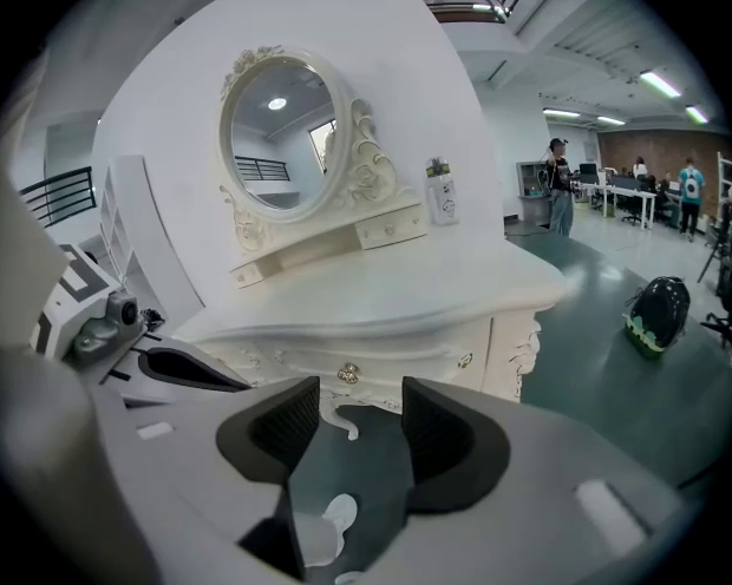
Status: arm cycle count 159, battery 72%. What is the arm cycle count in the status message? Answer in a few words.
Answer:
159 cycles
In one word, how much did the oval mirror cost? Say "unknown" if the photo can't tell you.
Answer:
Unknown
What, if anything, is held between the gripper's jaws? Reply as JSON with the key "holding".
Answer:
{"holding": null}
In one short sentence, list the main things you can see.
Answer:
I can see a white dressing table with an oval mirror, a gripper, a backpack on the floor, and people near desks.
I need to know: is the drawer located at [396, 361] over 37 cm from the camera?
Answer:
no
